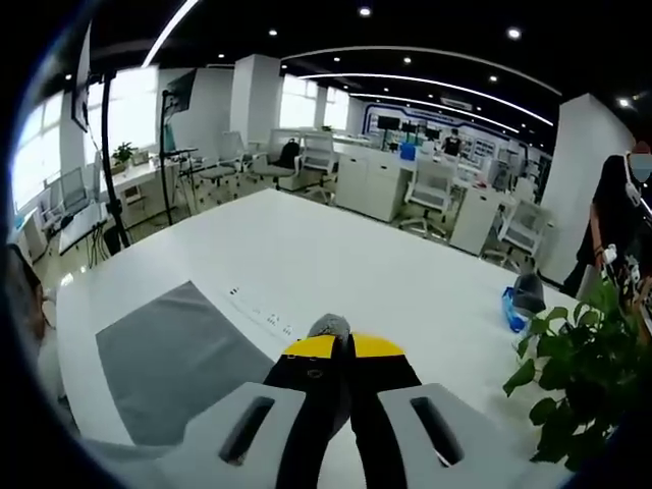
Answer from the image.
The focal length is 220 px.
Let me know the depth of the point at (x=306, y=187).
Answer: 3.30 metres
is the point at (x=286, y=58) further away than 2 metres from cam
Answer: yes
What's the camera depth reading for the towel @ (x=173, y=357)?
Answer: 0.27 metres
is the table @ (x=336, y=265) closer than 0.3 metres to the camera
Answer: no
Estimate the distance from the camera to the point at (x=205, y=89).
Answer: 3.11 metres
